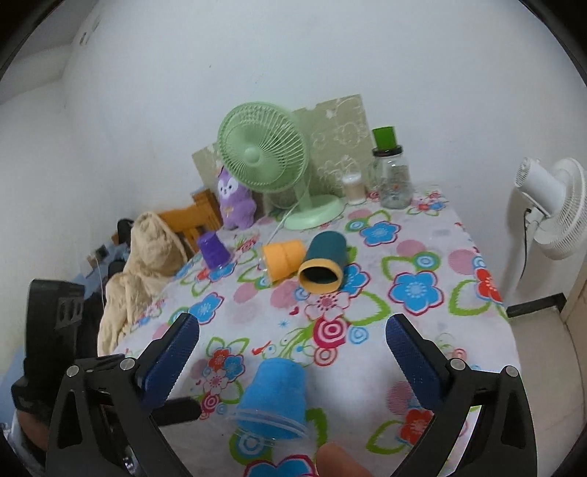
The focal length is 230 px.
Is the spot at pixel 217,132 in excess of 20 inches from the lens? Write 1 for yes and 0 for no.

1

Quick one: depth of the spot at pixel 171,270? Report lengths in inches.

34.6

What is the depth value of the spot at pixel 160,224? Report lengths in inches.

34.0

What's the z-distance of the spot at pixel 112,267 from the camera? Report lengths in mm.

939

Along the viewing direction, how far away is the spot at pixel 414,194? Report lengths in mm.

514

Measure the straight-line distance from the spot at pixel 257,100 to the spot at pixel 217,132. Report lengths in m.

0.176

